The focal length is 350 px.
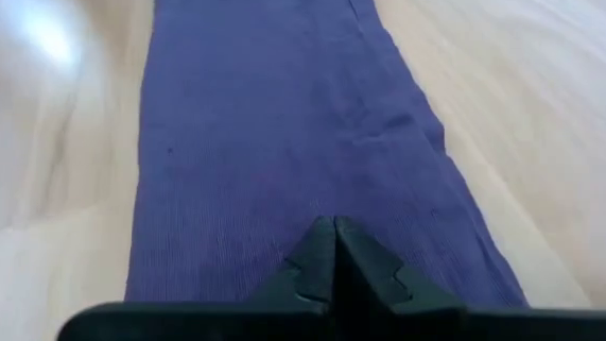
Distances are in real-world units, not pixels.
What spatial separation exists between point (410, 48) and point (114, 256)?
14.6 centimetres

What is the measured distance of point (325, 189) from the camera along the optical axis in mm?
122

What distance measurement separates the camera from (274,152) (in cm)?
13.3

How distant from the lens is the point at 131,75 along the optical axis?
16.8 cm

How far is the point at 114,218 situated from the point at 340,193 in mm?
81

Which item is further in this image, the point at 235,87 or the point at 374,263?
the point at 235,87

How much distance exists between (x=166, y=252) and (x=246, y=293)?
0.104 feet

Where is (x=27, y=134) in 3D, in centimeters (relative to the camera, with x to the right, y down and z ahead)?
(-12.4, -1.6, 15.4)

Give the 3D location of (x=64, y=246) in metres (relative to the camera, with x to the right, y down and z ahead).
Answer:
(-0.083, 0.027, 0.119)

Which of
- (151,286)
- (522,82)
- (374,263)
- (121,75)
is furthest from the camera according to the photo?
(121,75)

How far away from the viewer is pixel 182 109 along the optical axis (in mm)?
151

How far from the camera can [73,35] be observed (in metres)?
0.195

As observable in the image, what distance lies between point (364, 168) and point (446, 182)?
0.091 ft

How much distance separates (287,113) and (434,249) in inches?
3.04

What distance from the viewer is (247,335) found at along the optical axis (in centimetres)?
3.6

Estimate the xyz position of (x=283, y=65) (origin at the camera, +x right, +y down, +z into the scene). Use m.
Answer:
(-0.009, -0.049, 0.160)

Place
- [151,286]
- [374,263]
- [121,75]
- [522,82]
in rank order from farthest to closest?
[121,75] → [522,82] → [151,286] → [374,263]

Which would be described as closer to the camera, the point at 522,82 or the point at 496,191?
the point at 496,191

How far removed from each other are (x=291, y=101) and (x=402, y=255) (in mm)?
78

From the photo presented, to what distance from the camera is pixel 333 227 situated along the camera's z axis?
0.096 meters

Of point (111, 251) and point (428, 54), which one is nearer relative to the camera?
point (111, 251)

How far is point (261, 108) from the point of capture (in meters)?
0.146

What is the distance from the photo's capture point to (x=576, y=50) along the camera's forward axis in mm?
142
